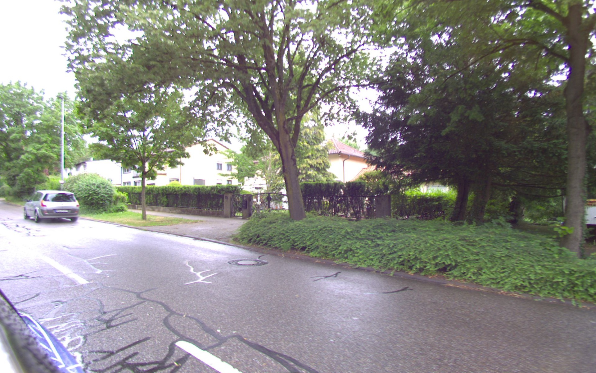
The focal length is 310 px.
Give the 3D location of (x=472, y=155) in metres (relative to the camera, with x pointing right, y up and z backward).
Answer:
(5.77, 0.94, -9.98)

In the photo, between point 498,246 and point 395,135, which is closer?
point 498,246

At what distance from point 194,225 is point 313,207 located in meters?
5.90

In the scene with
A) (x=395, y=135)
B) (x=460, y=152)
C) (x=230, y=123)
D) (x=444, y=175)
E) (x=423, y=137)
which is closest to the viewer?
(x=460, y=152)

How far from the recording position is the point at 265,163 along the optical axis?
26827 millimetres

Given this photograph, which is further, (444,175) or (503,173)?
(444,175)

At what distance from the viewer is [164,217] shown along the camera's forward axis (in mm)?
19385

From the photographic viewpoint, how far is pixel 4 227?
43.8 ft

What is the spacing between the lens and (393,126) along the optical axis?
34.2 feet

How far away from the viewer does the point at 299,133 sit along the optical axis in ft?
34.9

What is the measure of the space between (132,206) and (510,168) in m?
25.8

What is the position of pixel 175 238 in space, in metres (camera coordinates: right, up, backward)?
(-4.17, -1.83, -10.91)

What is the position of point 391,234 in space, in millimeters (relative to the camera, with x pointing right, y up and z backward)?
(2305, -1123, -7271)

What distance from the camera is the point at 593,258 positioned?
18.7 feet

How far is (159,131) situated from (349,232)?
30.6 feet

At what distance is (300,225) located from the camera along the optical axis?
8.85 meters

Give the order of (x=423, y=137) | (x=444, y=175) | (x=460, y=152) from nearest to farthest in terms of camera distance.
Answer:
1. (x=460, y=152)
2. (x=423, y=137)
3. (x=444, y=175)

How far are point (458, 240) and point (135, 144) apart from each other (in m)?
16.6

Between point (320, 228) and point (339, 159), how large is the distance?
23865 millimetres

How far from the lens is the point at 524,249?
220 inches

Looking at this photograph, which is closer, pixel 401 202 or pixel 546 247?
pixel 546 247

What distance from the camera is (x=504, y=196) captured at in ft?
57.5

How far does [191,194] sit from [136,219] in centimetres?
391
